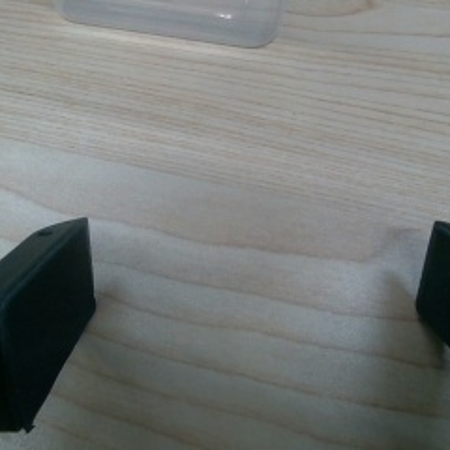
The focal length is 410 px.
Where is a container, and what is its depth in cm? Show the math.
Location: (233, 23)
Endpoints: (83, 23), (278, 23)
Size in the image = 278 - 83 = 195 px
True size ≈ 7.2 cm
Depth = focal length · true size / size in the image = 410 · 7.2 / 195 = 15.1 cm
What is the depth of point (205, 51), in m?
0.14
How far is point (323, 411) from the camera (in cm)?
8.9
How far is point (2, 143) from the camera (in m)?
0.12
